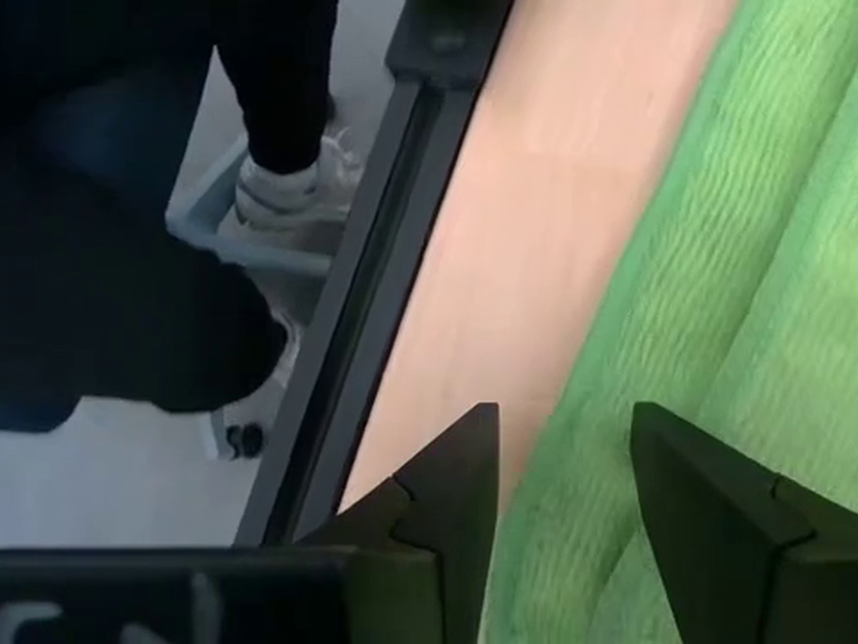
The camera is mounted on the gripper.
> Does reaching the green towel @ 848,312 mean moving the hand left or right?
right
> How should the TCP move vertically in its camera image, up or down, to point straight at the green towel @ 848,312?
up
